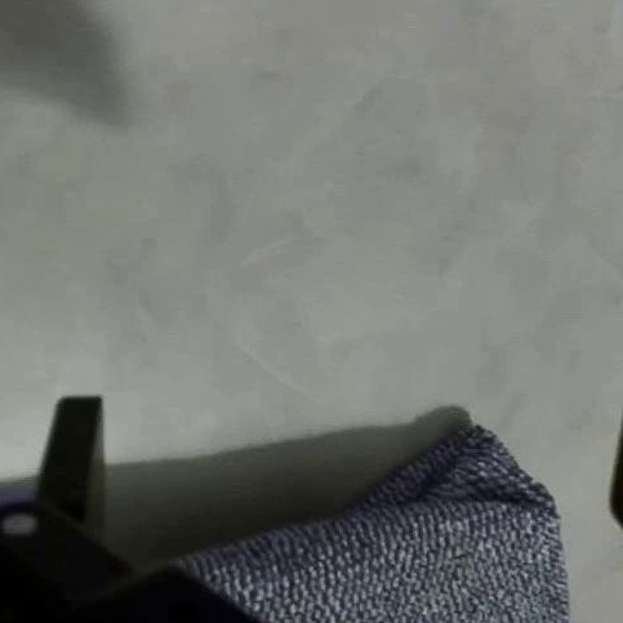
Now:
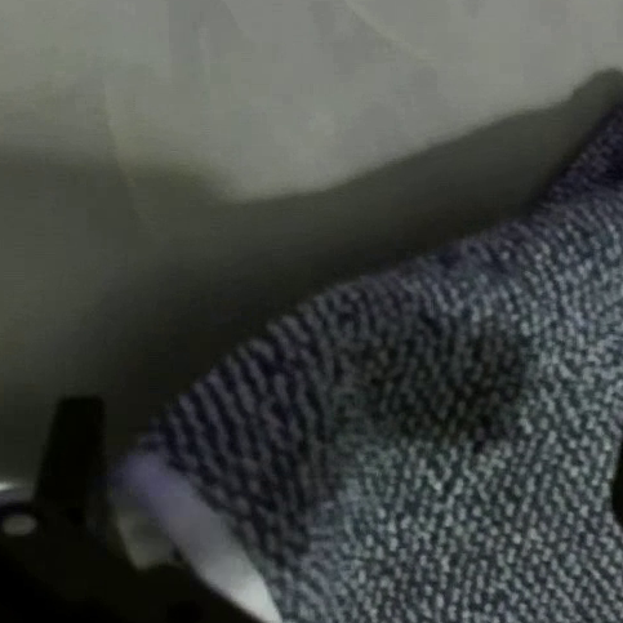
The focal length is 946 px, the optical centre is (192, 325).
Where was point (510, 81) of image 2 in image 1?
[361, 407]
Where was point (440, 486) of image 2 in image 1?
out of view
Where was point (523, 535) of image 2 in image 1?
out of view
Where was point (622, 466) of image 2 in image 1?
on the gripper
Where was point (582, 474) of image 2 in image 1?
out of view
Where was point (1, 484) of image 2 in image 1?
out of view
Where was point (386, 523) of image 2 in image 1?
out of view
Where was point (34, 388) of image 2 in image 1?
out of view
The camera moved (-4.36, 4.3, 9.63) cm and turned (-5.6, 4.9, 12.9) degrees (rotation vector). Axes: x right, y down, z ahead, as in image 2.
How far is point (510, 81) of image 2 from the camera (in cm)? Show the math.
Same point in image 1: (361, 407)
Lens distortion: small
Without the rotation = (361, 407) rotated by (5.6, -4.9, -12.9) degrees = (282, 284)
Parallax in x = 282 - 510 = -228 px
Pixels from centre = 282 - 192 = 90 px
Depth = (focal length * move right - pixels from centre * move ahead) / parallax = (946 * (-4.36) - 90 * 9.63) / (-228) = (-4124.56 - 866.7) / (-228) = -4991.26 / (-228) = 21.9 cm
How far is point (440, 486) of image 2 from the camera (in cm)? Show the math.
Same point in image 1: out of view, so can't triangulate
Estimated depth ≈ 17.0 cm
